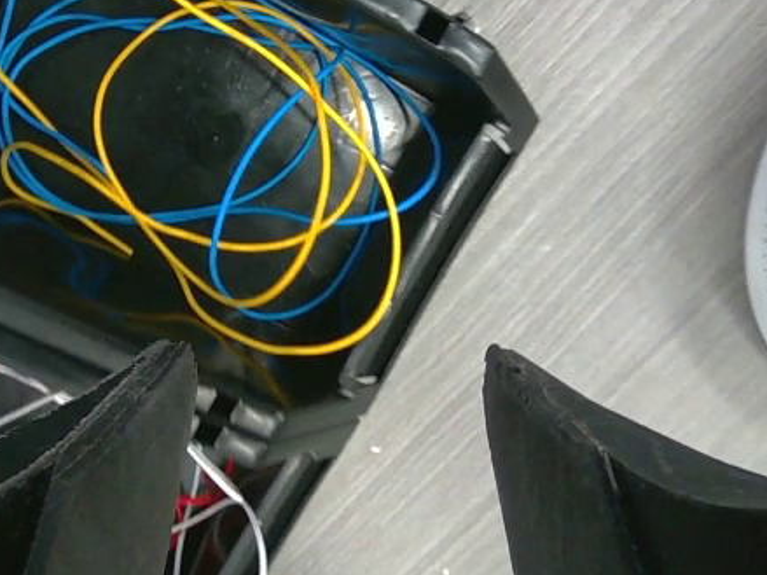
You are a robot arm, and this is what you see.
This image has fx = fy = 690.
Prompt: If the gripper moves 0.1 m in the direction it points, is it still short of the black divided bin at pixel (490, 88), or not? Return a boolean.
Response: False

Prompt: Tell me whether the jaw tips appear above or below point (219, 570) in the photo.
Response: Above

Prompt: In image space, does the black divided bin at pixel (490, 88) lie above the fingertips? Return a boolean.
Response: True

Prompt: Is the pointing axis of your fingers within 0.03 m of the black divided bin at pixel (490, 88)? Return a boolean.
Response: False

